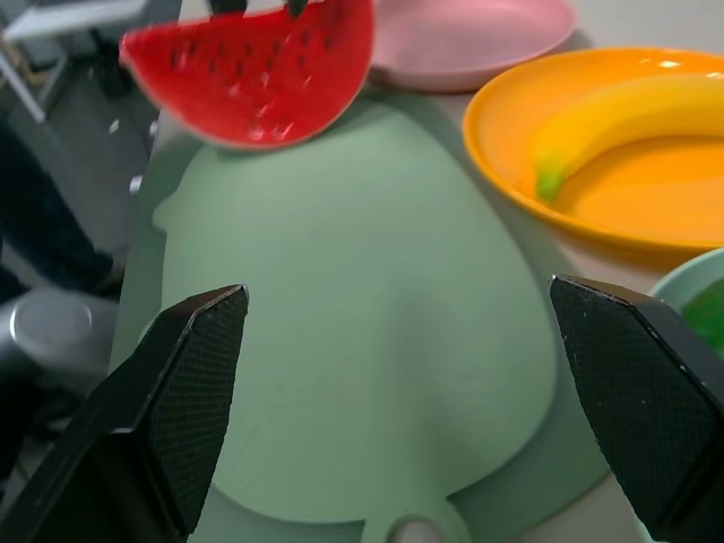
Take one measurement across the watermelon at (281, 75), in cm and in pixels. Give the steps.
Actual size ≈ 14.1 cm
Edge pixels: (147, 95), (369, 63)
Size in pixels = √((369 − 147)² + (95 − 63)²) = 224 px
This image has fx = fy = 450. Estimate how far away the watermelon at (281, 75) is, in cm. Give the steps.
Distance from the camera = focal length × actual size / size in pixels = 450 × 14.1 / 224 = 28.3 cm
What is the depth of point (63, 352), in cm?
37.6
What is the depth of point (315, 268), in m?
0.228
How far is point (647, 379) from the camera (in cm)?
6.8
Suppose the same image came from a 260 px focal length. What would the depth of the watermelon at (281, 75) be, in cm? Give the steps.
Distance from the camera = focal length × actual size / size in pixels = 260 × 14.1 / 224 = 16.4 cm
